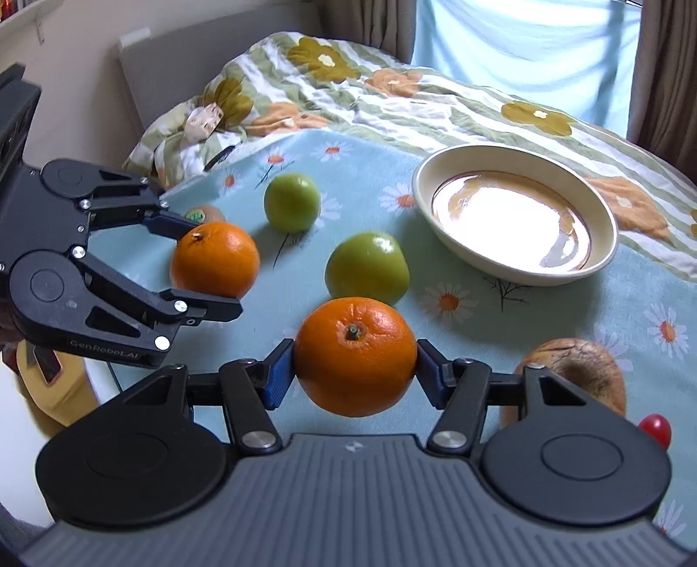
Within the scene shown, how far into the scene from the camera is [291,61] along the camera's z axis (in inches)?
42.82

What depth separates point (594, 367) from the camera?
0.391 ft

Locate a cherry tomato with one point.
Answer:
[656, 430]

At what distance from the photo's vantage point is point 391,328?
121 mm

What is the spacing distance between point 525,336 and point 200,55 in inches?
56.07

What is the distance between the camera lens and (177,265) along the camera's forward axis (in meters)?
0.180

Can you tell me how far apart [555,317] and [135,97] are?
1.349 metres

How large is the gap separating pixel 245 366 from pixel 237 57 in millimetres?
1330

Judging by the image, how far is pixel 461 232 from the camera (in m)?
0.269

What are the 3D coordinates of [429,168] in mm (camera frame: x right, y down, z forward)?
(75, -97, 301)

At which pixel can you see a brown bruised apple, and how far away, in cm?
(580, 375), 12.1 cm

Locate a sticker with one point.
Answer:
[200, 215]

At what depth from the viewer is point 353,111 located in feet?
3.281

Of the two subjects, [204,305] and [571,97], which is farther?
[571,97]

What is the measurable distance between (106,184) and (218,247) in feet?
0.299

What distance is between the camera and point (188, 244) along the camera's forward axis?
18.3 centimetres

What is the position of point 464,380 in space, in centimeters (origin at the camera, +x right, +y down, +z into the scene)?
(3.1, 3.1, 8.2)

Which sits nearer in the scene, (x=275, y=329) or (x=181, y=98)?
(x=275, y=329)

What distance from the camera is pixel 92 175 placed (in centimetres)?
15.4

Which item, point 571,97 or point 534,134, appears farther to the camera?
point 571,97
